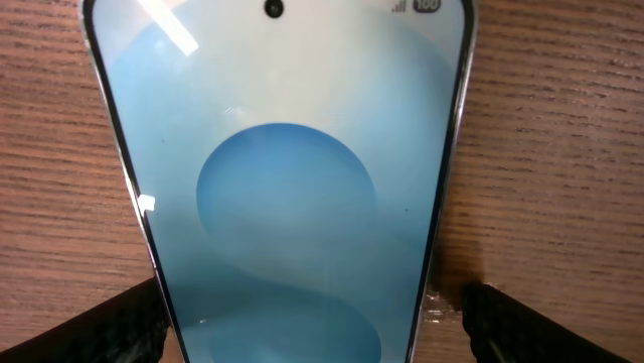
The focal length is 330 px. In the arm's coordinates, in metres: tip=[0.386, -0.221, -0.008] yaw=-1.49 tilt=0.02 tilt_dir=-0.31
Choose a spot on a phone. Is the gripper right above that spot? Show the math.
Phone: at (285, 100)
Spot straight below the gripper: (319, 298)
Error right in the picture ≈ -0.008 m
Error up in the picture ≈ 0.057 m
Picture right, in the arm's axes = (cos(yaw), sin(yaw)) = (cos(-1.49), sin(-1.49)) = (0.081, -0.997)
Picture up, in the arm's axes = (-sin(yaw), cos(yaw)) = (0.997, 0.081)
Move = error right · picture right + error up · picture up = -0.008 · (0.081, -0.997) + 0.057 · (0.997, 0.081) = (0.056, 0.013) m
Goal = tip + move = (0.386, -0.221) + (0.056, 0.013) = (0.442, -0.208) m
Distance to move = √(0.056² + 0.013²) = 0.057 m
Lined up (within 0.02 m)? 0.057 ≥ 0.02, so no
